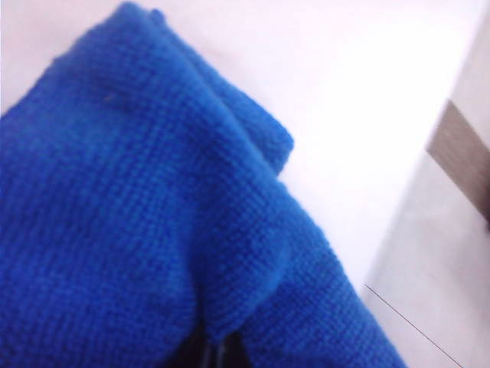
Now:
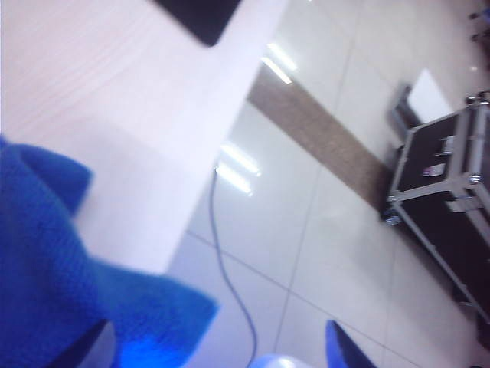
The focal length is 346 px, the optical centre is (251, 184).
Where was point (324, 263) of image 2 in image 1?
[414, 267]
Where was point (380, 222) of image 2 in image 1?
[486, 233]
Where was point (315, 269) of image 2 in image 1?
[402, 272]
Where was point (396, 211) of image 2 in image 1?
out of view
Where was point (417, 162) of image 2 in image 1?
out of view
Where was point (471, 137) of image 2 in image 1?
out of view
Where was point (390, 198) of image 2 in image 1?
out of view
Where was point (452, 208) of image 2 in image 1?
out of view
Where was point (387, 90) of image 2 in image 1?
out of view
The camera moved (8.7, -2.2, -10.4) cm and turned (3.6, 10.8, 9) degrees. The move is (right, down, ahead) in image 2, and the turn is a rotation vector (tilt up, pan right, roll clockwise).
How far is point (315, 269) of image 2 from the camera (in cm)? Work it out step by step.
In image 1: (402, 272)
Lens distortion: small
Without the rotation = (402, 272) rotated by (-3.6, -10.8, -9) degrees = (344, 270)
Shift in x = 344 - 315 = 29 px
Pixels from centre = 344 - 251 = 93 px
Depth = (focal length * move right - pixels from centre * move ahead) / shift = (346 * 8.7 - 93 * (-10.4)) / 29 = (3010.2 - (-967.2)) / 29 = 3977.4 / 29 = 137.2 cm
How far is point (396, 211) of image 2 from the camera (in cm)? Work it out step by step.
In image 1: out of view, so can't triangulate
Estimated depth ~ 163.9 cm
